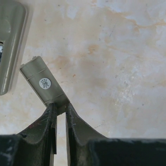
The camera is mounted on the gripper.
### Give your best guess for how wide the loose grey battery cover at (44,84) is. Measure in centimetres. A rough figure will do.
2 cm

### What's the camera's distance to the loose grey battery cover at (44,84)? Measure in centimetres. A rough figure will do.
14 cm

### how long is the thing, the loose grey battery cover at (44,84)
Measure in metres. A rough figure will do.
0.06 m

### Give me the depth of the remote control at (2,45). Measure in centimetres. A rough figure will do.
20 cm

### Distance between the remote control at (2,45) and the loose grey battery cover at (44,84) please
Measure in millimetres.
102 mm

